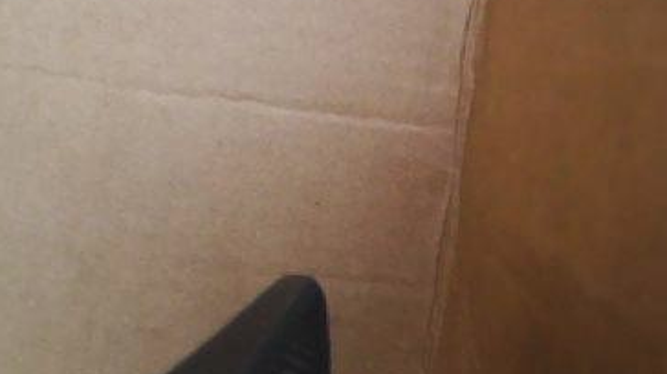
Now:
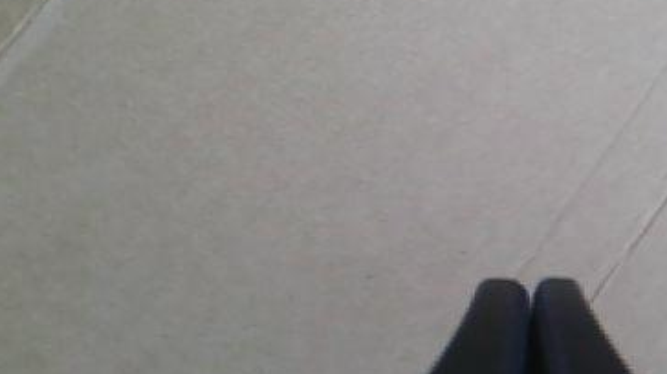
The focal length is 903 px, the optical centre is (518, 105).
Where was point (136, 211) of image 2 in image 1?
out of view
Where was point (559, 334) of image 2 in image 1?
on the gripper
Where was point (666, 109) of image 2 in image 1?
out of view
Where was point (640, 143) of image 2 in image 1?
out of view
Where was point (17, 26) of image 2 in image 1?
out of view
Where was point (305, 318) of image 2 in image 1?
out of view
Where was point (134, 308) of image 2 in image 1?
out of view
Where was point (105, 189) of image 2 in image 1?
out of view
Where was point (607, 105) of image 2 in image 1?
out of view
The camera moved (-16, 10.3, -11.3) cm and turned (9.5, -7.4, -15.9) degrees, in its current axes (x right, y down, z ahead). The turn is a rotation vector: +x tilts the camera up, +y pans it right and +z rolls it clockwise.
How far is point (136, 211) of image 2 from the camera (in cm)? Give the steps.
Match in image 1: out of view, so can't triangulate
Depth by eye ≈ 26.0 cm
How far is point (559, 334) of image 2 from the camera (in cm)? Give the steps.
Match in image 1: it moves with the camera, so can't triangulate
Depth by eye ≈ 10.1 cm
